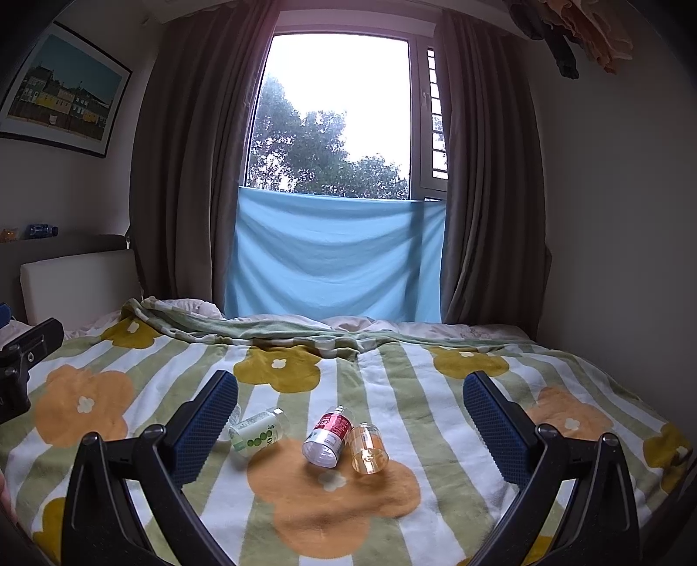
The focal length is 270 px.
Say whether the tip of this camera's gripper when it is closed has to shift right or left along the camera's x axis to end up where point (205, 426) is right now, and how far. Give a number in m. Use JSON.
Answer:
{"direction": "left", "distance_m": 0.054}

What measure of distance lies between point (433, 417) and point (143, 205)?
1444mm

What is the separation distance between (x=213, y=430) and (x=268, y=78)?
166.5 cm

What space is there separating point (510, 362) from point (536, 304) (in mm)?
666

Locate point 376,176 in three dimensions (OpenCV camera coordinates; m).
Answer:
(0.142, -0.626, 1.275)

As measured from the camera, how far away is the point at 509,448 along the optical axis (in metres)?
0.07

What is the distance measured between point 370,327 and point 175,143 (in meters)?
1.23

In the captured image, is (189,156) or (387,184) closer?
(189,156)

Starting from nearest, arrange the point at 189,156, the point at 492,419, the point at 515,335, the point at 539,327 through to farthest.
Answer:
the point at 492,419 < the point at 189,156 < the point at 515,335 < the point at 539,327

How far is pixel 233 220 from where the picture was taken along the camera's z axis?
111.8 centimetres

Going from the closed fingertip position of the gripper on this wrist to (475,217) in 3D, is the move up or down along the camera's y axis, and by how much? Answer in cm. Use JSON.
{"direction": "up", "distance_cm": 40.3}

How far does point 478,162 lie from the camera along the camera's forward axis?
3.362 ft

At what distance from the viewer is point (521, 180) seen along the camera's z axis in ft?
3.47

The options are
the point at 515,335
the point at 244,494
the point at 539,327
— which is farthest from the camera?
the point at 539,327

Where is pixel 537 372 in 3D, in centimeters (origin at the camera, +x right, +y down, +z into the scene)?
(53.5, 21.2, 60.0)

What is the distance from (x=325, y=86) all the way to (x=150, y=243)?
1.22m

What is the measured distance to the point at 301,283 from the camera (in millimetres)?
1299

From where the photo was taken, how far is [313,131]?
46.84 inches

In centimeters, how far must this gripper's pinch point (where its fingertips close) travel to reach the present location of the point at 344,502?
33.4

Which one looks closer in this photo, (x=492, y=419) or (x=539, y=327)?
(x=492, y=419)

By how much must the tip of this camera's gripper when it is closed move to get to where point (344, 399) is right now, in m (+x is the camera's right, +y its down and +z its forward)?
(-0.011, 0.208, 0.483)

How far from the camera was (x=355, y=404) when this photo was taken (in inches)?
23.45

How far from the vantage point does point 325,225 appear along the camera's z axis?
4.143 ft

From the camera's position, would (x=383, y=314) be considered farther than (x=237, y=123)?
Yes

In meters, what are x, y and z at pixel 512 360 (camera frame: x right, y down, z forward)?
(0.509, 0.196, 0.709)

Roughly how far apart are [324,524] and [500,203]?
135.1cm

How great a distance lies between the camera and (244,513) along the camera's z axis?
10.65 inches
